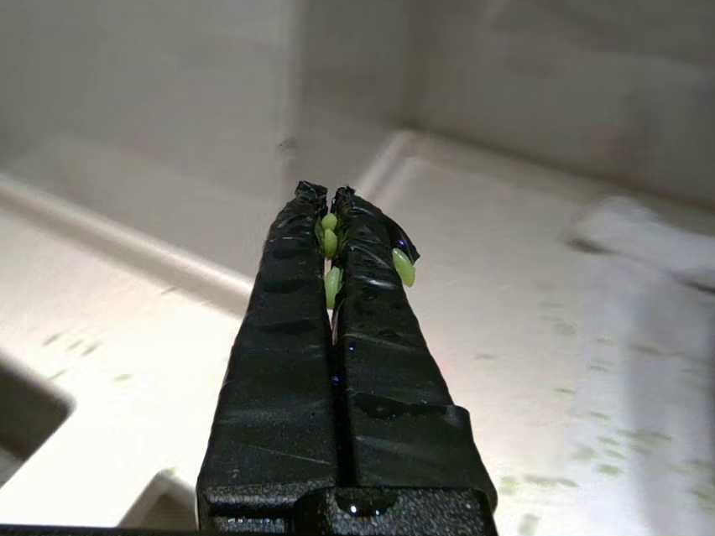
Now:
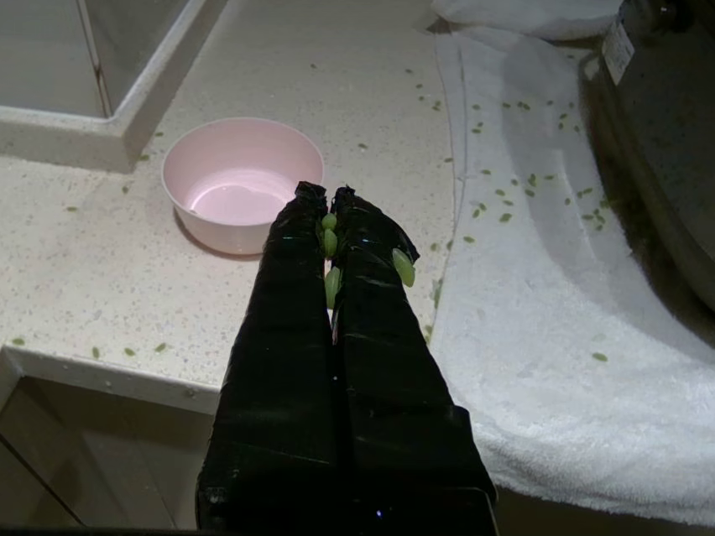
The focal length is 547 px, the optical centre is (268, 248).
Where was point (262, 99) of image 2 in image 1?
hidden
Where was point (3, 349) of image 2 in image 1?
[157, 476]
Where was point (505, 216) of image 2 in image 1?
[611, 468]
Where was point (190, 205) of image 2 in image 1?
hidden
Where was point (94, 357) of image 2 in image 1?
hidden
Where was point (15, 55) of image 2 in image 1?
[222, 234]
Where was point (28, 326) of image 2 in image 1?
[181, 457]
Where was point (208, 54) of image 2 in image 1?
hidden
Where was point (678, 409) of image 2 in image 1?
out of view
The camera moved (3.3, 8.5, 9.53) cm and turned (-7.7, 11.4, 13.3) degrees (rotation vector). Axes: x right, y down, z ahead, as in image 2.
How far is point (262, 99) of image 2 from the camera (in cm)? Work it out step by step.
Same point in image 1: hidden, so can't triangulate
Estimated depth ≈ 53.7 cm
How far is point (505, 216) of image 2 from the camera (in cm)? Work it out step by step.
Same point in image 1: (611, 468)
Lens distortion: small
Corrected for the turn = (611, 468) rotated by (7.7, -11.4, -13.3) degrees = (494, 309)
Disparity in y = 309 − 216 = 93 px
Pixels from centre = 309 − 248 = 61 px
Depth = (focal length × move down − pixels from centre × move ahead) / disparity = (547 × 8.5 − 61 × 9.53) / 93 = (4649.5 − 581.33) / 93 = 4068.17 / 93 = 43.7 cm
